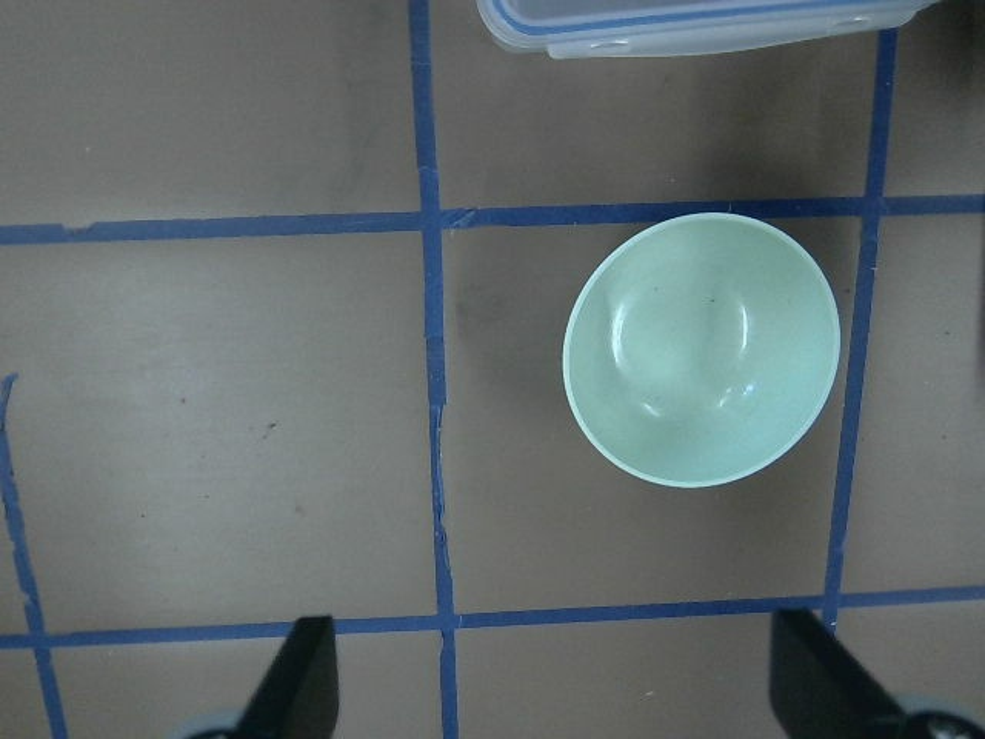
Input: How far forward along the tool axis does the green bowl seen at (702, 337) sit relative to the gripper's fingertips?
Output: 24.6 centimeters
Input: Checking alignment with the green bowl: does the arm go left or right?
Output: Right
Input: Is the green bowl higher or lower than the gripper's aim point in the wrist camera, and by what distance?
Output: 4.8 centimeters up
